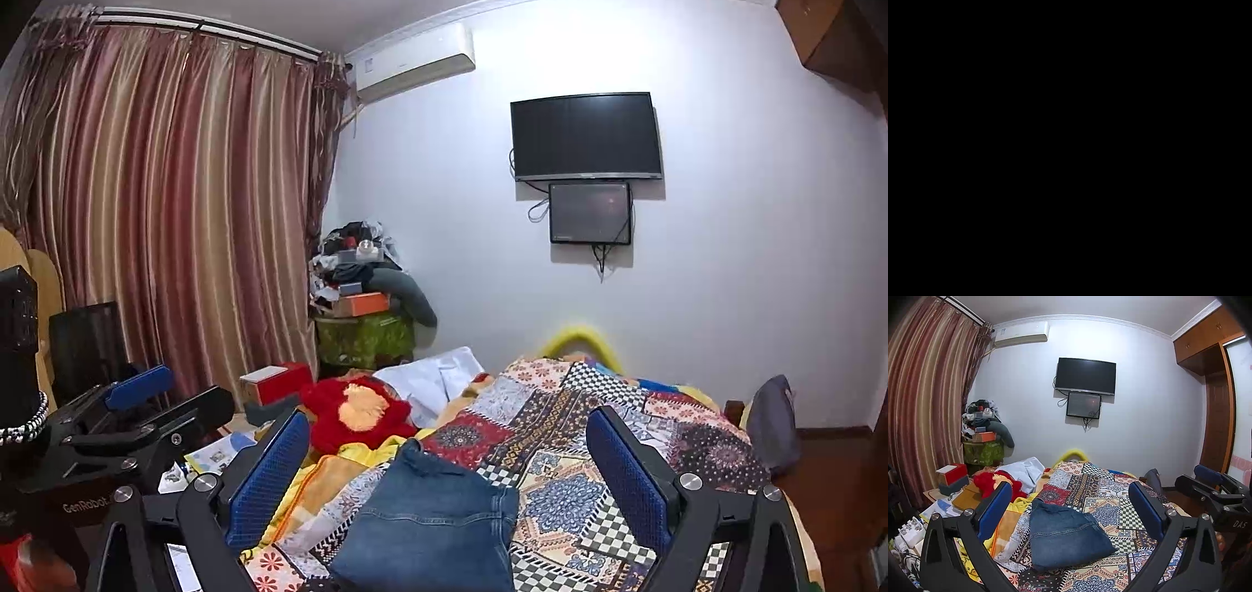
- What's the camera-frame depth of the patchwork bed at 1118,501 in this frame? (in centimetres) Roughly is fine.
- Roughly 60 cm
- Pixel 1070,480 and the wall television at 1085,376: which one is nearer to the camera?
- Pixel 1070,480
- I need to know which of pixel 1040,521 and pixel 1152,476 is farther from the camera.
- Pixel 1152,476
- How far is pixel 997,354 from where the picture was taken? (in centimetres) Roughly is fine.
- Roughly 164 cm
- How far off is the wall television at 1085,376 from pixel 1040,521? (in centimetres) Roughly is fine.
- Roughly 161 cm
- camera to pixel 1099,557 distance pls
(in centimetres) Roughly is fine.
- Roughly 28 cm
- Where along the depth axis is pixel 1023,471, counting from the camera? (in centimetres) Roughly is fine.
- Roughly 103 cm
